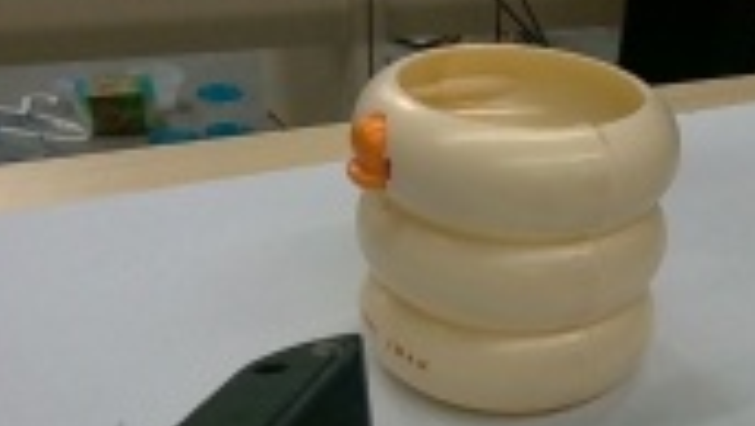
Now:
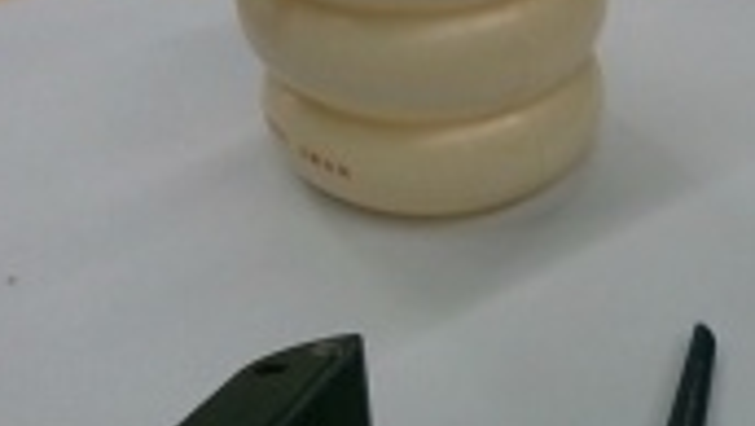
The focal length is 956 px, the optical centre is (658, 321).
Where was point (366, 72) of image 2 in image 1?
[458, 283]
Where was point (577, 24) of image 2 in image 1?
[639, 261]
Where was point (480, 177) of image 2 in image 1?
[540, 382]
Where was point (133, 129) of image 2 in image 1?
[242, 310]
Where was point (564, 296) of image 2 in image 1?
out of view
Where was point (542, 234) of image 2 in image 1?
out of view
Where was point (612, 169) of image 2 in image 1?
[654, 387]
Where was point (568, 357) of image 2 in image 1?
out of view
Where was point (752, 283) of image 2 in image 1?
out of view
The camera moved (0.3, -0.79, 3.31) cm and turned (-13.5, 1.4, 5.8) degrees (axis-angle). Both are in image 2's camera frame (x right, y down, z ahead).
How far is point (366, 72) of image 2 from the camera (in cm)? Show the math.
In image 1: (458, 283)
Lens distortion: small
Corrected for the turn = (458, 283) rotated by (13.5, -1.4, -5.8) degrees = (411, 73)
Shift in x = 411 − 366 = 45 px
Pixels from centre = 411 − 658 = -247 px
Depth = (focal length × move right − pixels from centre × move ahead) / shift = (956 × 0.3 − (-247) × 3.31) / 45 = (286.8 − (-817.57)) / 45 = 1104.37 / 45 = 24.5 cm
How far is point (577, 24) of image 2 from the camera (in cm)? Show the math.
In image 1: (639, 261)
Lens distortion: small
Corrected for the turn = (639, 261) rotated by (13.5, -1.4, -5.8) degrees = (596, 31)
Shift in x = 596 − 577 = 19 px
Pixels from centre = 596 − 658 = -62 px
Depth = (focal length × move right − pixels from centre × move ahead) / shift = (956 × 0.3 − (-62) × 3.31) / 19 = (286.8 − (-205.22)) / 19 = 492.02 / 19 = 25.9 cm
